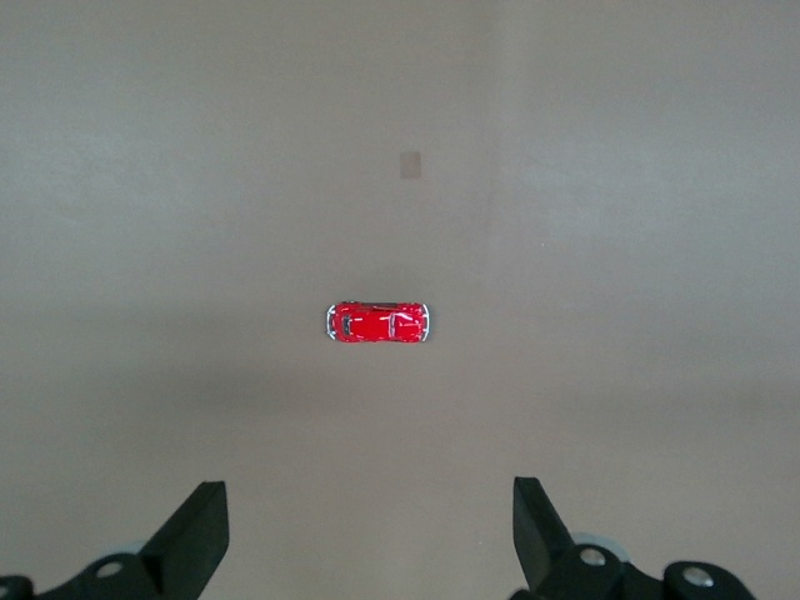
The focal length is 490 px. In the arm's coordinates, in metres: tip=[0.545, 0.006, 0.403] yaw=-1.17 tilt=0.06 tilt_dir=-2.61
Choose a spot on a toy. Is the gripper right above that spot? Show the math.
Toy: at (378, 321)
Spot straight below the gripper: (392, 311)
Offset right in the image ≈ -0.016 m
Offset up in the image ≈ -0.010 m
Image right, in the arm's axes = (cos(yaw), sin(yaw)) = (cos(-1.17), sin(-1.17)) = (0.390, -0.921)
Image up, in the arm's axes = (-sin(yaw), cos(yaw)) = (0.921, 0.390)
Move = offset right × image right + offset up × image up = -0.016 × (0.390, -0.921) + (-0.010) × (0.921, 0.390) = (-0.015, 0.011) m
Target = tip + move = (0.545, 0.006) + (-0.015, 0.011) = (0.530, 0.017) m
Length of the move = √((-0.015)² + 0.011²) = 0.019 m
Lined up (within 0.02 m)? 0.019 < 0.02, so yes
